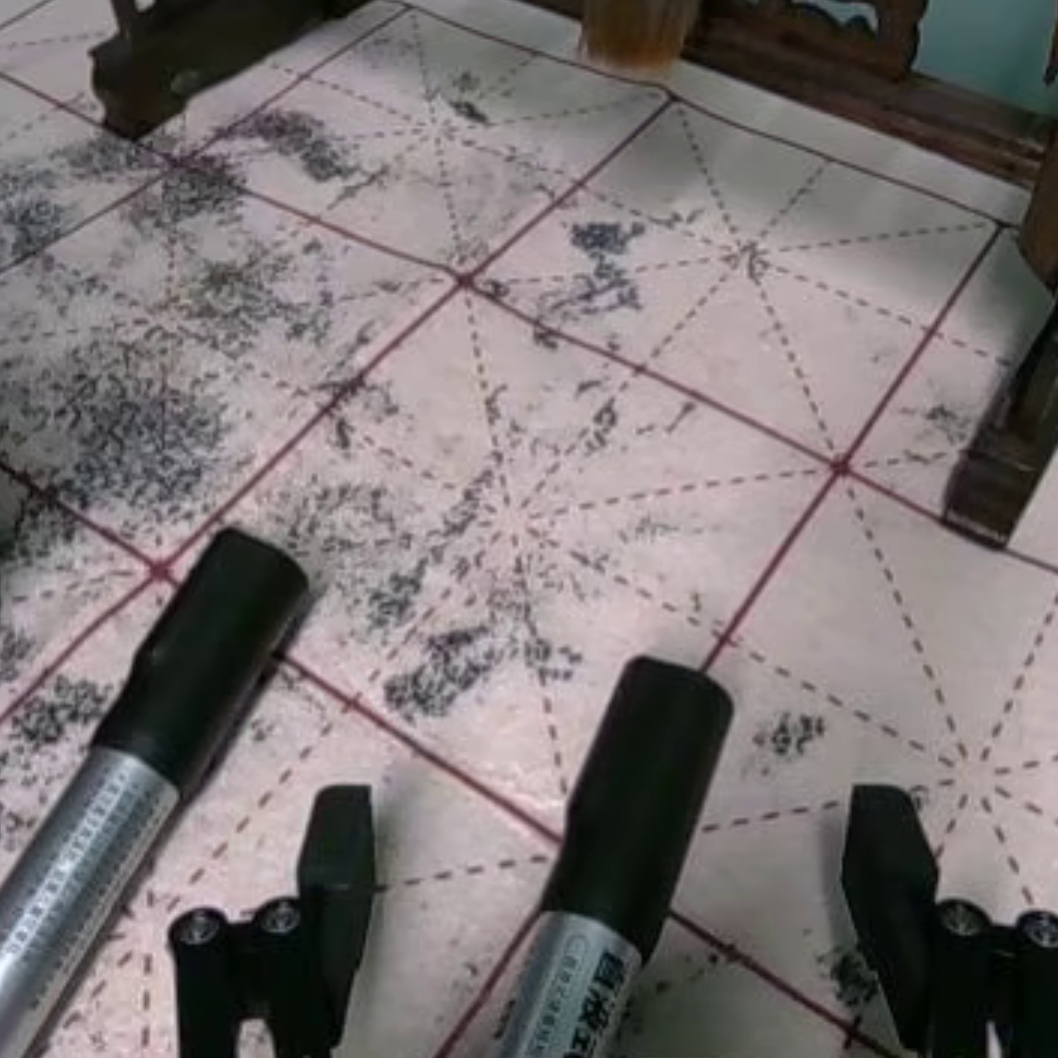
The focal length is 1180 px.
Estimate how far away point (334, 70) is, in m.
0.357
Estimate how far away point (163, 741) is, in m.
0.197
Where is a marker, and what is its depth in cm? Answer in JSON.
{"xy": [199, 660], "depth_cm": 20.5}
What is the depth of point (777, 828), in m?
0.201
